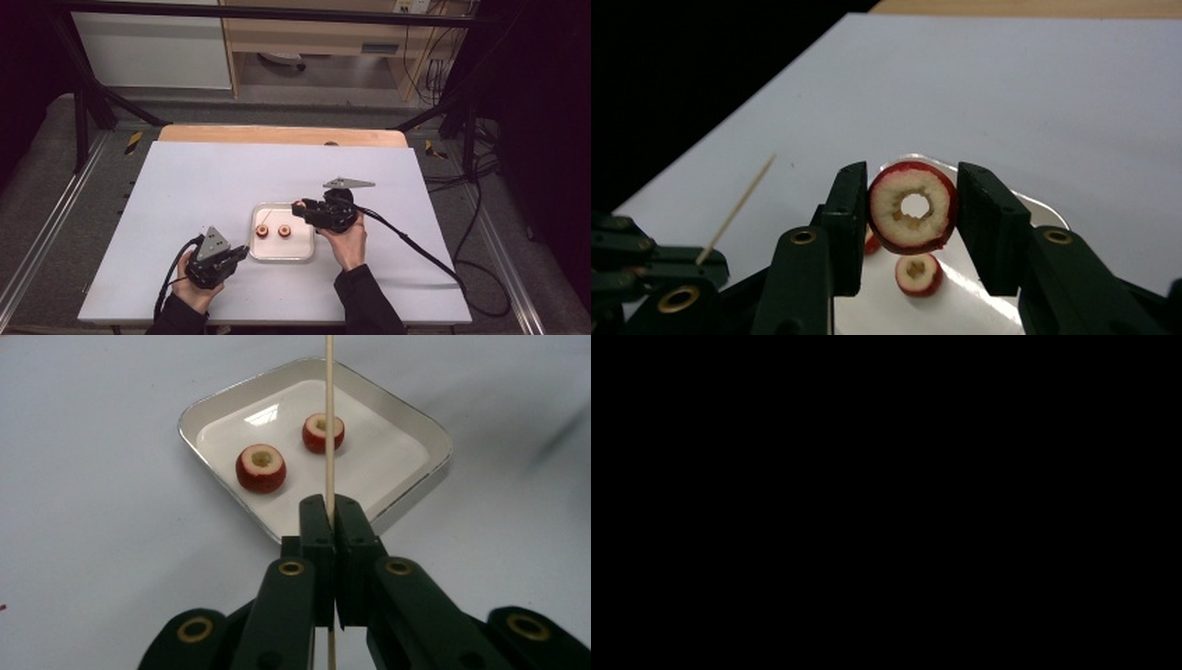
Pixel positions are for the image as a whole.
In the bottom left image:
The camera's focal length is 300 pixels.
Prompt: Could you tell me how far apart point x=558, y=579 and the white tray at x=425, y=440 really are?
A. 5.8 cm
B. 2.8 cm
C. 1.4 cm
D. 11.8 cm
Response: D

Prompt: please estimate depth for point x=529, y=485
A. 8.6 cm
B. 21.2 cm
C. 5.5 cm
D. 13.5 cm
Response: B

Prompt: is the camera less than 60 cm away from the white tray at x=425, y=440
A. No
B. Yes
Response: B

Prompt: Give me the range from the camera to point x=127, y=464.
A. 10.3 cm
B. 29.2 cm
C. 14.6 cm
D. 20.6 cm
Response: D

